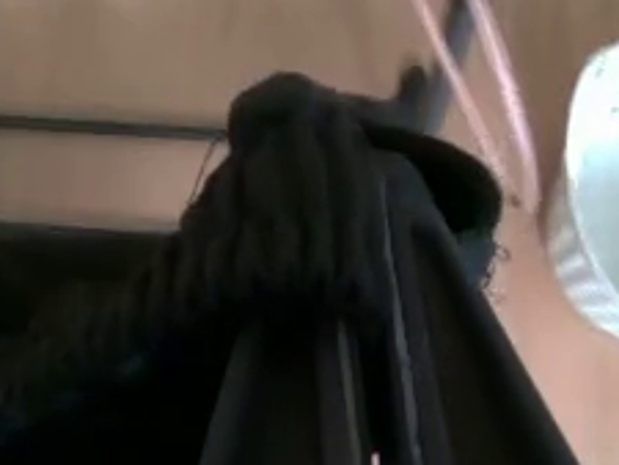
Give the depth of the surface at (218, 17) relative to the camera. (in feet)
4.5 ft.
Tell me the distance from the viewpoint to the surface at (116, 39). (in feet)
4.5 ft.
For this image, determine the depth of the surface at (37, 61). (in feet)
4.5 ft.
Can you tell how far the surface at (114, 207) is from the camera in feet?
4.4 ft.
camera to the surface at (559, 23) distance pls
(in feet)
4.4 ft.
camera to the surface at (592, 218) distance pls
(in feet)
4.0 ft.
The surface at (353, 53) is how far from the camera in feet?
4.5 ft.
